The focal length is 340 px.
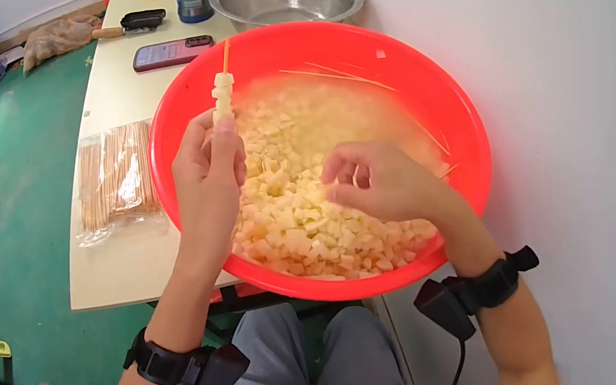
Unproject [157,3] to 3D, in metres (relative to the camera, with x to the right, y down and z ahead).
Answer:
(-0.409, -0.521, 0.766)

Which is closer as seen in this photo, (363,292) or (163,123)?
(363,292)

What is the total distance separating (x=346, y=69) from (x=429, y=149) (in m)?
0.178

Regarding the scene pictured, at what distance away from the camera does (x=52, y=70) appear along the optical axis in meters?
1.741

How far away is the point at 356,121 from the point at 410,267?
0.248 meters

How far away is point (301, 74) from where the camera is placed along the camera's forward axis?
1.642 feet

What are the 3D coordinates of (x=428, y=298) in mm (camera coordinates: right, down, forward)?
(109, 95, 281)

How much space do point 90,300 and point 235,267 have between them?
0.261 metres

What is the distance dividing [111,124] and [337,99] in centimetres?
37.6

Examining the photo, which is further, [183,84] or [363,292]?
[183,84]

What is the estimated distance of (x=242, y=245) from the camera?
1.124 ft

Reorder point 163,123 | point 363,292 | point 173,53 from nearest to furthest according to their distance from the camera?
1. point 363,292
2. point 163,123
3. point 173,53

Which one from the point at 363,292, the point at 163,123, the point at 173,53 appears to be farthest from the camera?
the point at 173,53

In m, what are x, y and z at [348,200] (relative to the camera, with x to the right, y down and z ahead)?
(0.035, 0.007, 0.292)

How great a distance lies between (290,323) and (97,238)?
16.30 inches

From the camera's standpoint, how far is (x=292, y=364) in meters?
0.588

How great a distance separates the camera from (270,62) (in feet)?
1.617

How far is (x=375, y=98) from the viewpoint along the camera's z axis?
49.0cm

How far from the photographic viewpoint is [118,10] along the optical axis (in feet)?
2.425

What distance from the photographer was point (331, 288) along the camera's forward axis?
0.275m

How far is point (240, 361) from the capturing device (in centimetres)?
26.3

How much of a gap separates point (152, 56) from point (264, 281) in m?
0.556
